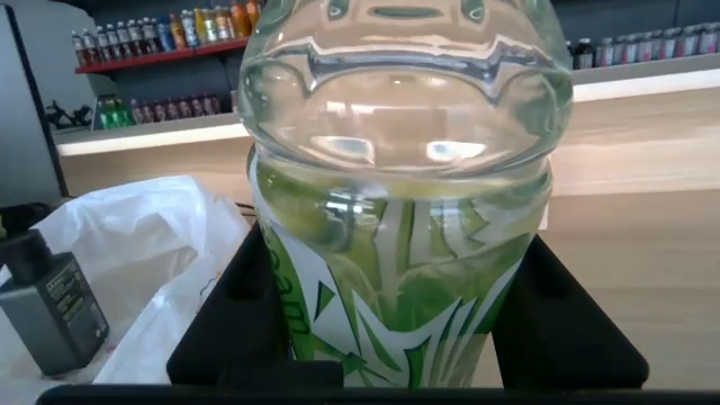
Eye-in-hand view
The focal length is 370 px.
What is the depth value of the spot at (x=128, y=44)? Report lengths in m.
Somewhere near 1.866 meters.
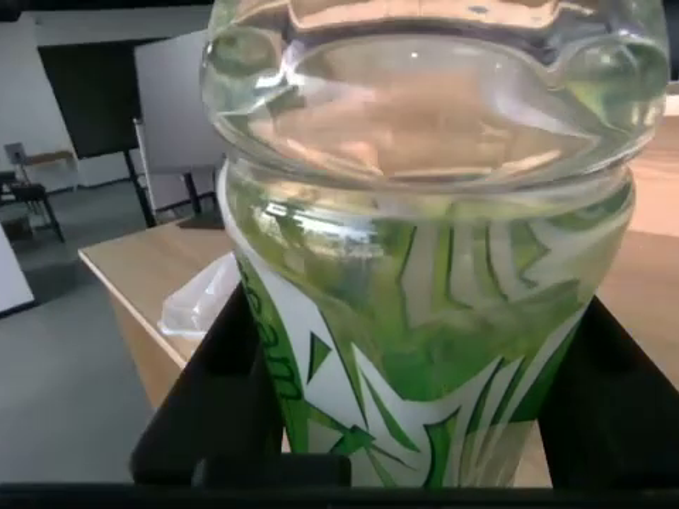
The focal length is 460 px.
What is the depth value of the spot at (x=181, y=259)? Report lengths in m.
Somewhere near 0.857 meters.
